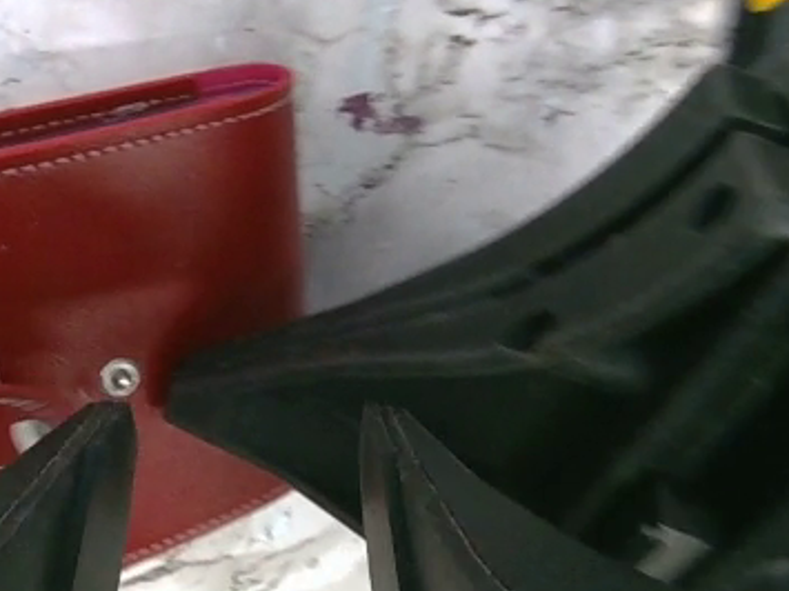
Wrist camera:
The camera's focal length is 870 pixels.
the red card holder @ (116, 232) offset from gripper (L/R) - Left: 2.5 cm
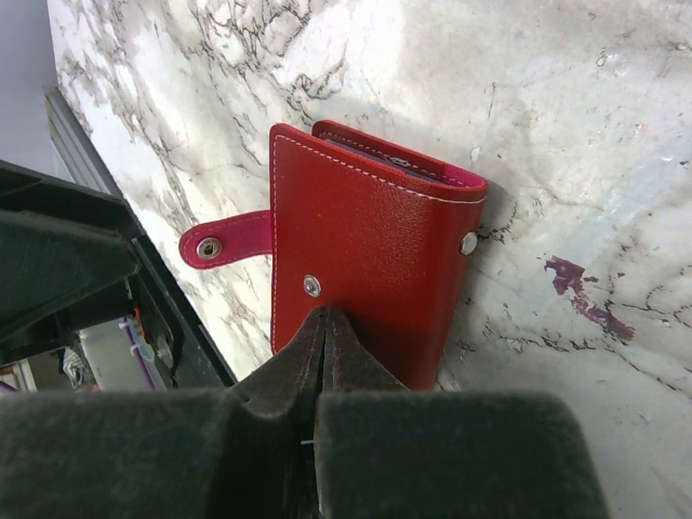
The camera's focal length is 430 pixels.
the red card holder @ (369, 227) offset from gripper (L/R) - Right: 1.2 cm
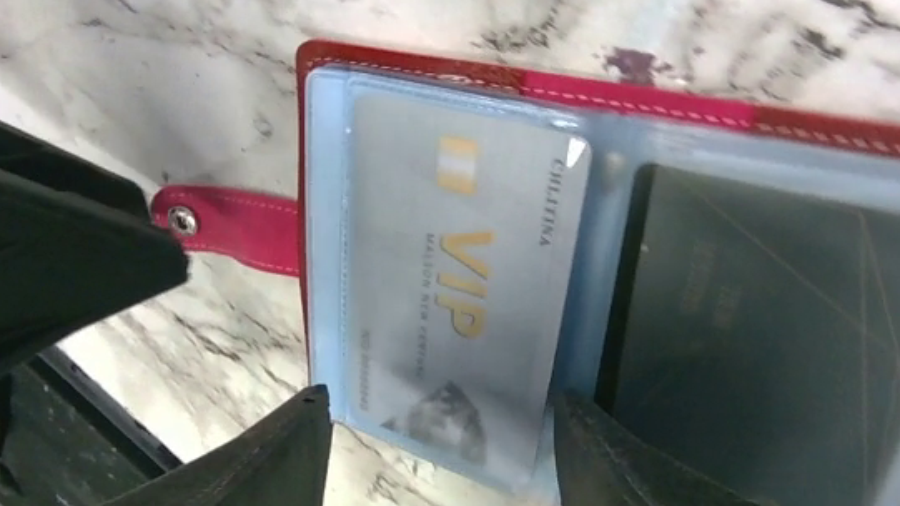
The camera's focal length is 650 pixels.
the red card holder @ (252, 228) offset from gripper (L/R) - Left: 5.5 cm
